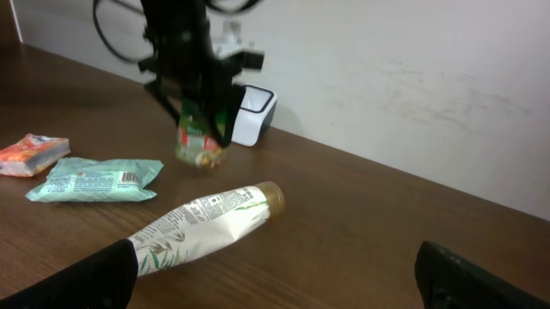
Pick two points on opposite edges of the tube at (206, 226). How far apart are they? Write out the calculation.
True size ≈ 6.0 cm
Edges: (195, 200), (216, 250)
Apparent size = √((216 - 195)² + (250 - 200)²) = 54 px
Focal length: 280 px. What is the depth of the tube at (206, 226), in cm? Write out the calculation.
Depth = focal length · true size / apparent size = 280 · 6.0 / 54 = 31.1 cm
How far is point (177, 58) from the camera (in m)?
0.27
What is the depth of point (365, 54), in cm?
54.1
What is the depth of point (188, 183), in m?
0.41
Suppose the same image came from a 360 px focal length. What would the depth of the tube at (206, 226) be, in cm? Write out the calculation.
Depth = focal length · true size / apparent size = 360 · 6.0 / 54 = 40.0 cm
